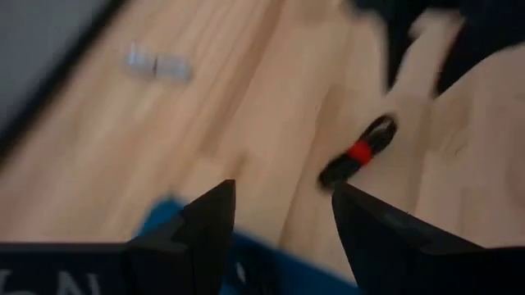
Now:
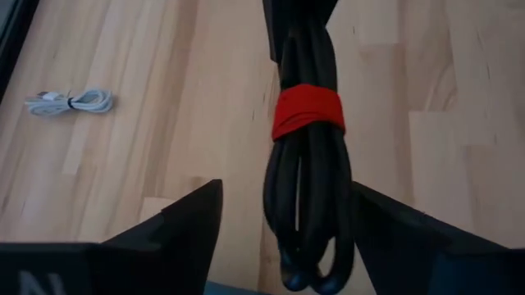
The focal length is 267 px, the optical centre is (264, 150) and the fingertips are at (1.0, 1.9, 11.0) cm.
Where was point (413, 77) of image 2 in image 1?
[435, 127]
